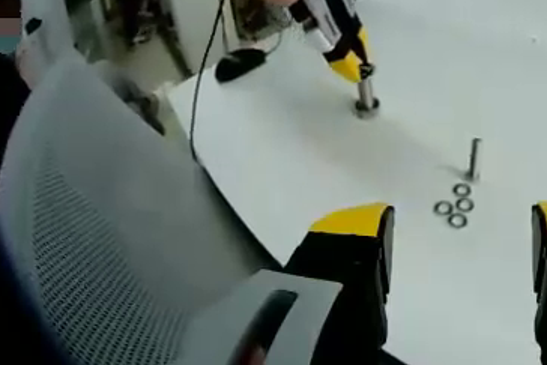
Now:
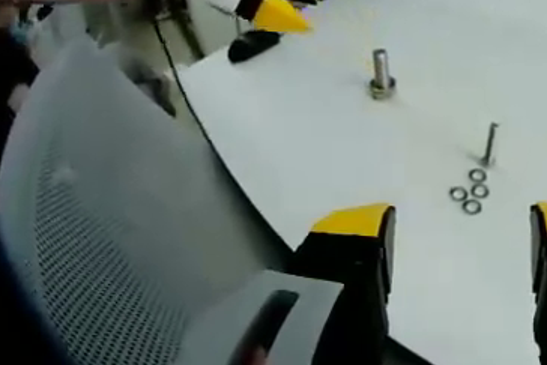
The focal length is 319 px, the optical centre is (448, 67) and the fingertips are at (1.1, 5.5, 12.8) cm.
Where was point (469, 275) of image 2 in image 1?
[458, 286]
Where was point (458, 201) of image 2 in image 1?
[443, 215]
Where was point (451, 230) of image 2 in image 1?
[438, 243]
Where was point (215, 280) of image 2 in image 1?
[209, 288]
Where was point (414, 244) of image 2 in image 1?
[403, 255]
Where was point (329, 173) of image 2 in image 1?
[317, 190]
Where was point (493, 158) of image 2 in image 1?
[477, 172]
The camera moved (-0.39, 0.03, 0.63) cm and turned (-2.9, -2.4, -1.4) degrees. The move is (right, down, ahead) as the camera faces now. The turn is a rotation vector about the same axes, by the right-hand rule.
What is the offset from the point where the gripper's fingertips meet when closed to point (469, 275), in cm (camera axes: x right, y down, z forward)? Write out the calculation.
Match in image 1: (458, 286)
Lens distortion: too large to triangulate
Depth by eye ≈ 22.8 cm
Right of the camera ≈ 1.7 cm
Down from the camera ≈ 17.7 cm
From the fingertips = (right, down, depth) - fingertips = (1.7, 17.7, 22.8) - (1.1, 5.5, 12.8) = (0.6, 12.2, 10.0) cm
If I closed now, would that point be between the fingertips? no
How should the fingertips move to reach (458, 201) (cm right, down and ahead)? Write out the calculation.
Match in image 1: (443, 215)
Lens distortion: too large to triangulate
Depth by eye ≈ 29.4 cm
Right of the camera ≈ 0.9 cm
Down from the camera ≈ 13.3 cm
From the fingertips = (right, down, depth) - fingertips = (0.9, 13.3, 29.4) - (1.1, 5.5, 12.8) = (-0.2, 7.8, 16.6) cm
If I closed now, would that point be between the fingertips? no
